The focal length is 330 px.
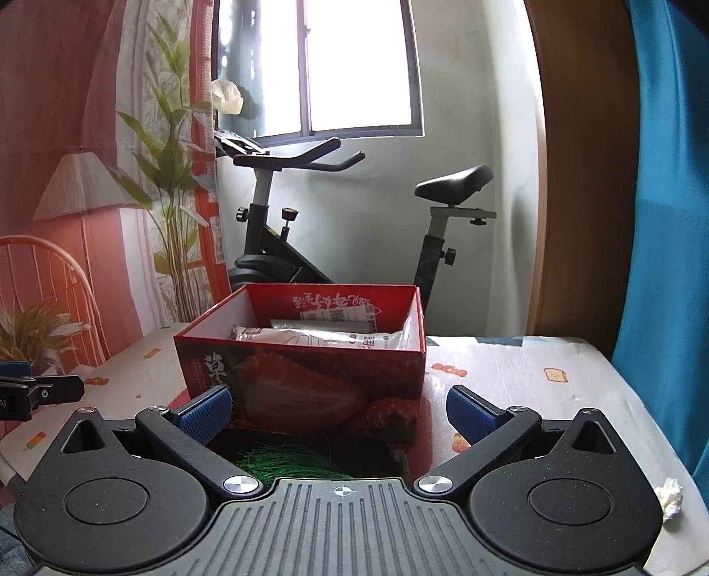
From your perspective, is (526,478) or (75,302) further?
(75,302)

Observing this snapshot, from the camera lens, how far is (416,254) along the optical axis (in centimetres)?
125.3

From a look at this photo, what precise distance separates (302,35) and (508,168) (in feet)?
3.66

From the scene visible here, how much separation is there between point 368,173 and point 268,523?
128.3 centimetres

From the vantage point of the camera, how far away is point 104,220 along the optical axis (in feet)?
1.78

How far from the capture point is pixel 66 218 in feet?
1.47

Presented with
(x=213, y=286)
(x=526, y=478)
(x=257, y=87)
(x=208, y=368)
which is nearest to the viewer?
(x=526, y=478)

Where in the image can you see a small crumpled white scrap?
(669, 496)

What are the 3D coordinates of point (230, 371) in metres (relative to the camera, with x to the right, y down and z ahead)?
(-0.129, 0.073, 0.379)

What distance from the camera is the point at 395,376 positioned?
336mm

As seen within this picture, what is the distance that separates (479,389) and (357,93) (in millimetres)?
1318

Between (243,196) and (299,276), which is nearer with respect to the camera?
(299,276)

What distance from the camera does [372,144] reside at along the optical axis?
3.773 ft

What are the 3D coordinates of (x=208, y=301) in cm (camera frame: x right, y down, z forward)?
(-38.3, -2.6, 92.5)

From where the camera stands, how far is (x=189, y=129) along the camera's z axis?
756 mm

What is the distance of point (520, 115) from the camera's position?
0.68 meters

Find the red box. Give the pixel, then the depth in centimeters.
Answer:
[306, 386], 36.2 centimeters

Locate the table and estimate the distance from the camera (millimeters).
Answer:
(532, 377), 468 millimeters

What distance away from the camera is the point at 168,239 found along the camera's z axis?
0.75 metres

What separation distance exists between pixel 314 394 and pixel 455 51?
131.4cm
